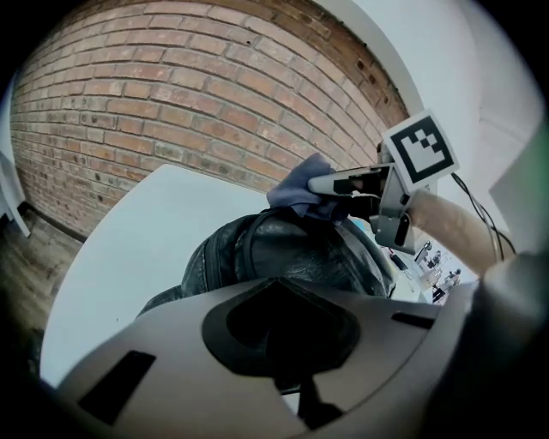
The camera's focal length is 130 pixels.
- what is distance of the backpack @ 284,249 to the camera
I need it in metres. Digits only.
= 0.156
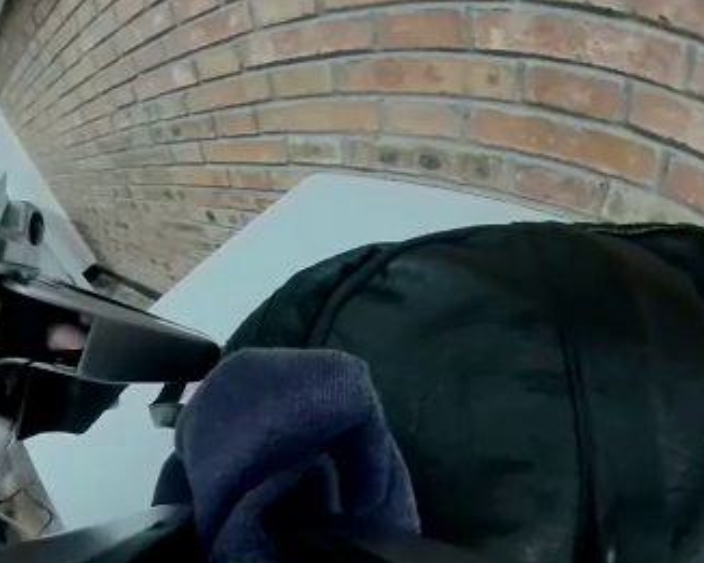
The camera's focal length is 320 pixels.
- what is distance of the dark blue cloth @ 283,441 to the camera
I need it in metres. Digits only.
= 0.081
